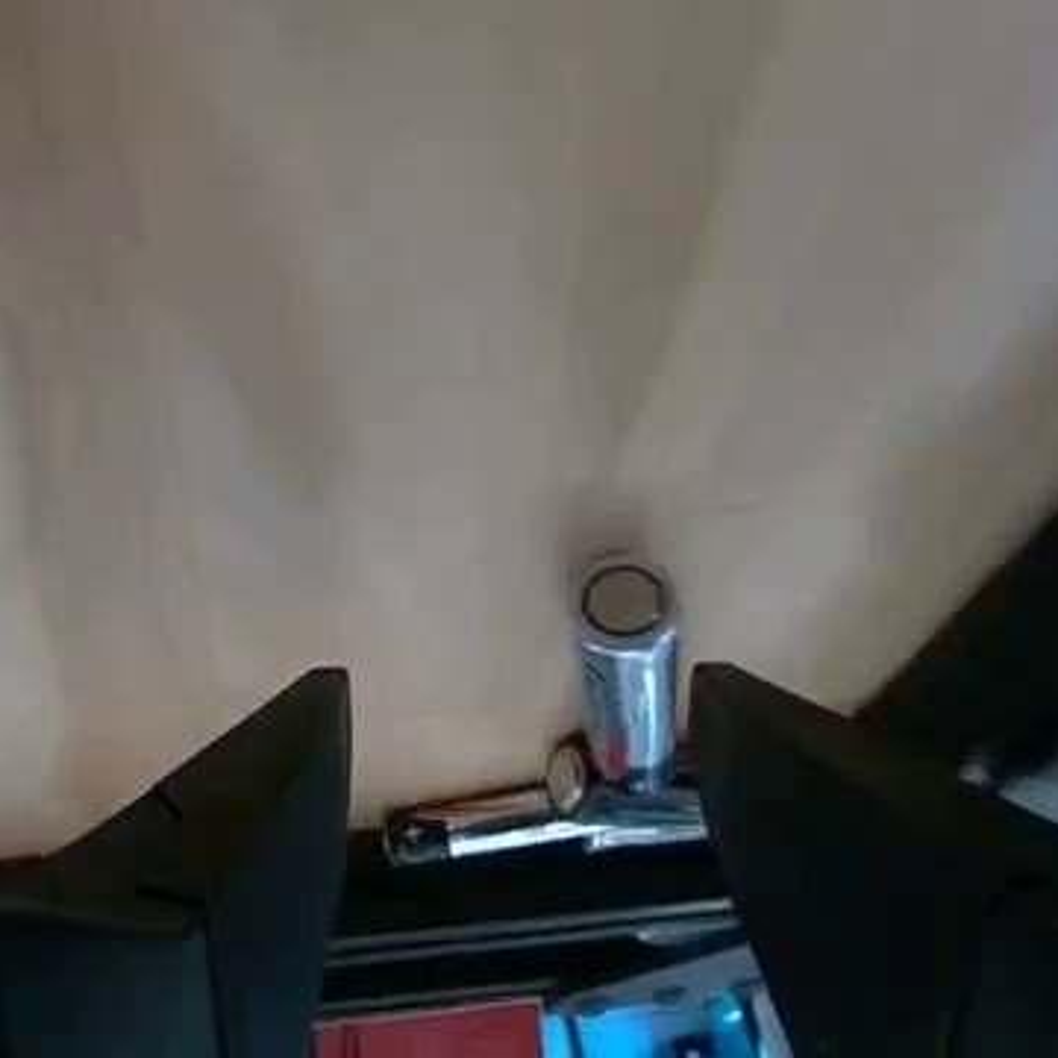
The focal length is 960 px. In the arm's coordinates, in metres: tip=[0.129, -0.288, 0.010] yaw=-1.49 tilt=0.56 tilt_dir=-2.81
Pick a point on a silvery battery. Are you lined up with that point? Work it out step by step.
Silvery battery: pixel (624, 674)
Where the gripper would land: (493, 591)
Gap right in the image ≈ 0.015 m
Gap up in the image ≈ -0.008 m
Image right, in the arm's axes = (cos(yaw), sin(yaw)) = (cos(-1.49), sin(-1.49)) = (0.081, -0.997)
Image up, in the arm's axes = (-sin(yaw), cos(yaw)) = (0.997, 0.081)
Move = gap right * image right + gap up * image up = 0.015 * (0.081, -0.997) + (-0.008) * (0.997, 0.081) = (-0.007, -0.016) m
Target = tip + move = (0.129, -0.288) + (-0.007, -0.016) = (0.122, -0.304) m
Length of the move = sqrt((-0.007)^2 + (-0.016)^2) = 0.017 m
Lined up (within 0.02 m)? 0.017 < 0.02, so yes
